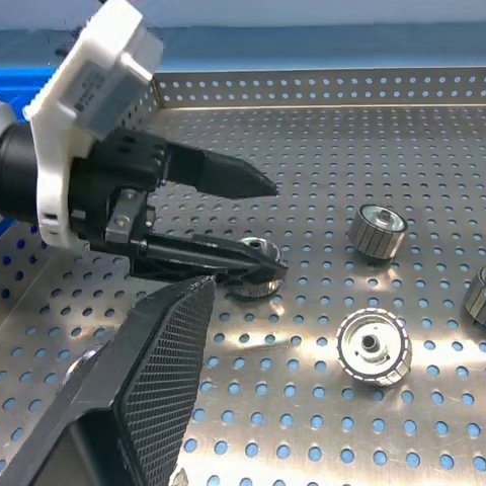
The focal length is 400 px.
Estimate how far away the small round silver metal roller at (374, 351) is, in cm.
20.0
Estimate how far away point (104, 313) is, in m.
0.249
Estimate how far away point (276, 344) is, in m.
0.231
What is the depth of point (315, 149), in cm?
37.8
